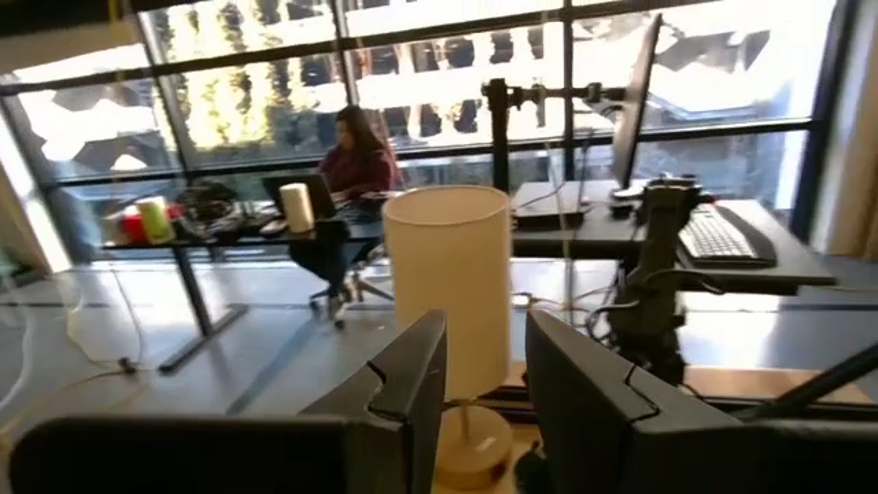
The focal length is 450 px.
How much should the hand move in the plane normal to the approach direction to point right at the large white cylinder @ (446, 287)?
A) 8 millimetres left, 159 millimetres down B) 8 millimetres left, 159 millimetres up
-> A
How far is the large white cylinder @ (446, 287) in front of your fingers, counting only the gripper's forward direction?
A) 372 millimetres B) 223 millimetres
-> A
